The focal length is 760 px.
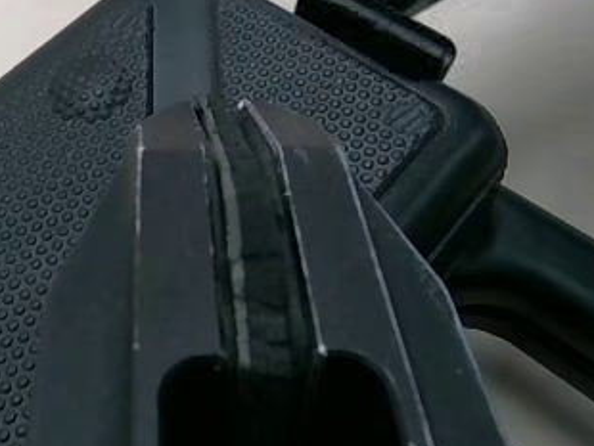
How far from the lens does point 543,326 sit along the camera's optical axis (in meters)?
0.14

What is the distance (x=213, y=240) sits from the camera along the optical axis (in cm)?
6.5

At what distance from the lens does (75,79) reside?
127mm

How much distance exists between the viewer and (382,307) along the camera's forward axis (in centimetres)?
6.3

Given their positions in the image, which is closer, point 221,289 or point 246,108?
point 221,289

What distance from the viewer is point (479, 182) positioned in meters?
0.13

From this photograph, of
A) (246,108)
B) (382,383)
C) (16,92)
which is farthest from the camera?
(16,92)

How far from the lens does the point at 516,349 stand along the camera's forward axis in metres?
0.15

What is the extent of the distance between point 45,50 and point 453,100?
0.07 m

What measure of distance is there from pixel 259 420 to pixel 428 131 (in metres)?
0.07

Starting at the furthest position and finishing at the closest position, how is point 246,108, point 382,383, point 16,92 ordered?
point 16,92, point 246,108, point 382,383

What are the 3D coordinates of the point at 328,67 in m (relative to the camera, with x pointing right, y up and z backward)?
(0.005, 0.027, -0.128)

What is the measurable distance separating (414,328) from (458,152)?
0.215 ft

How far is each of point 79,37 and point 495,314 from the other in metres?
0.09

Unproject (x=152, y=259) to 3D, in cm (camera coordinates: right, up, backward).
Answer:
(-1.2, -0.3, -6.1)

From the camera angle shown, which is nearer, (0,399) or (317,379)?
(317,379)

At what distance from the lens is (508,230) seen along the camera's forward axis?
0.436ft

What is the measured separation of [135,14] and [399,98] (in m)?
0.05

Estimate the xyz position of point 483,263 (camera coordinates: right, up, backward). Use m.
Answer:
(0.031, -0.007, -0.133)

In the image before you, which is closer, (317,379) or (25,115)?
(317,379)

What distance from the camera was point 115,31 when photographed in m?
0.13

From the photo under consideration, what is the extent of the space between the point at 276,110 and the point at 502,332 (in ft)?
0.23

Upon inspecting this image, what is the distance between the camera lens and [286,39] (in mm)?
131
